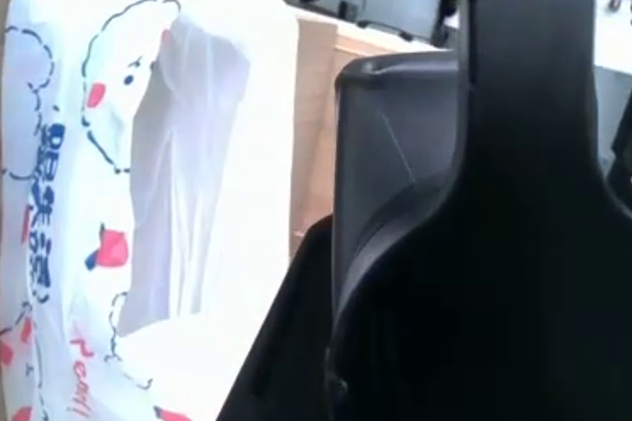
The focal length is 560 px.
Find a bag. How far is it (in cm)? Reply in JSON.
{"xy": [165, 287], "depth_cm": 46.8}
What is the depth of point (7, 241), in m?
0.323
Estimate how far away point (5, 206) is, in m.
0.314
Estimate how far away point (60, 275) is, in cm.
29.7
